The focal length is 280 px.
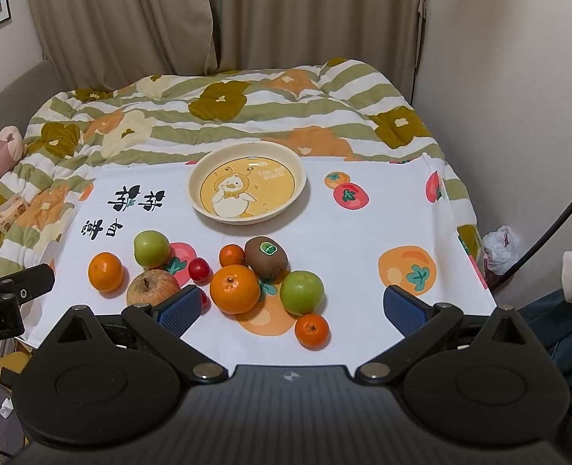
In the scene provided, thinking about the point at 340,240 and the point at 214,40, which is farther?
the point at 214,40

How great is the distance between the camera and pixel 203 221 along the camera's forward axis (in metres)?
0.445

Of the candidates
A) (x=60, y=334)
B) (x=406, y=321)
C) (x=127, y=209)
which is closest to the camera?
(x=60, y=334)

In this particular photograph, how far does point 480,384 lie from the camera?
0.145ft

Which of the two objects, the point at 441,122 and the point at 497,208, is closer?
the point at 497,208

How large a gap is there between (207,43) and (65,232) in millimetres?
1077

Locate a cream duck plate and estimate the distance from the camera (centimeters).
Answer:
(247,186), 48.2 centimeters

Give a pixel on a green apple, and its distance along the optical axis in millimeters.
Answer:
[151,248], 363 millimeters

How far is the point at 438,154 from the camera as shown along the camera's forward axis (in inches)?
28.71

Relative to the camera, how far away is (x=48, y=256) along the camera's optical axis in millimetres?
371

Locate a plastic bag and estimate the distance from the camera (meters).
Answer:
(501, 248), 0.681 meters

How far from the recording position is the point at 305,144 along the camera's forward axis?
2.787 feet

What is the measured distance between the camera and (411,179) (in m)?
0.489

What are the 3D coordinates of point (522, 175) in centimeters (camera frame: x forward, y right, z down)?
(62.9, 71.7, -16.2)

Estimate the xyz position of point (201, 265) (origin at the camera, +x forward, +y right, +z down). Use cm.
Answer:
(36.6, -11.2, 4.5)

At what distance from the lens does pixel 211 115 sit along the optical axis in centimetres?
99.7

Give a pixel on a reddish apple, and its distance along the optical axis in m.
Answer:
(150,288), 0.302 m

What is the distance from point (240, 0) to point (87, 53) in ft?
3.109

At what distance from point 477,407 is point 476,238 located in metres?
0.737

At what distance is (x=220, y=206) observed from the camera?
454 millimetres

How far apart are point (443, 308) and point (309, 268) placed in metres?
0.302

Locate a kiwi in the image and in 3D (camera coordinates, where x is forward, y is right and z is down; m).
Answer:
(266, 256), at (0.355, -0.024, 0.030)
